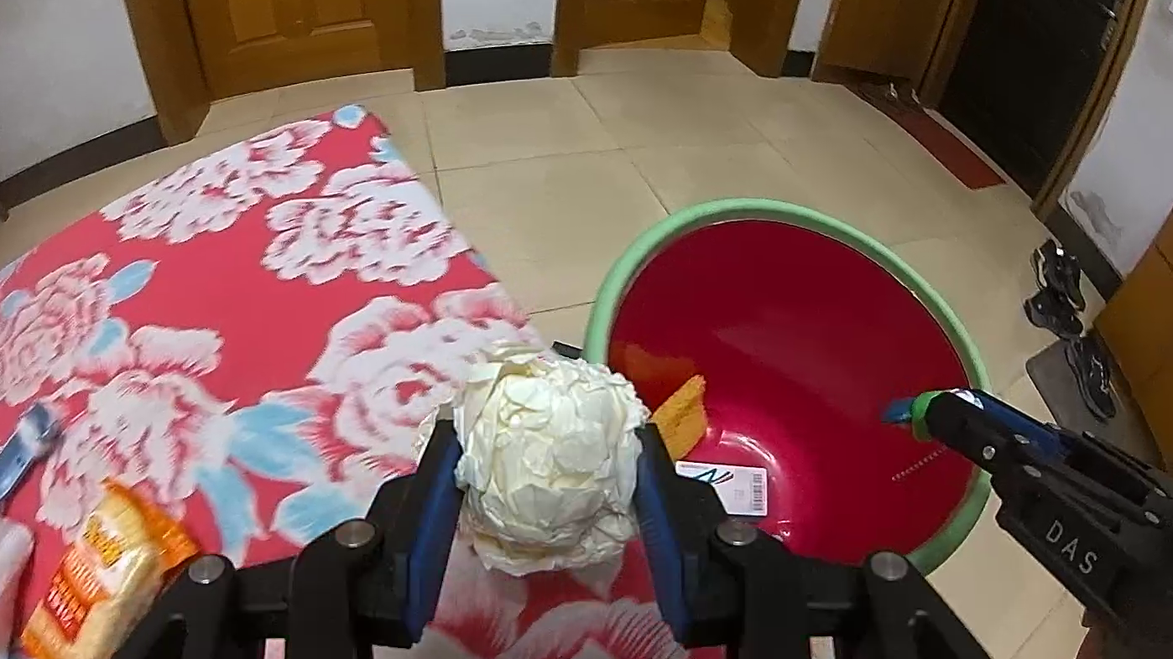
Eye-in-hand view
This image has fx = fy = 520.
Not the length, the width: how wide is the crumpled cream paper ball at (547, 463)? 38 millimeters
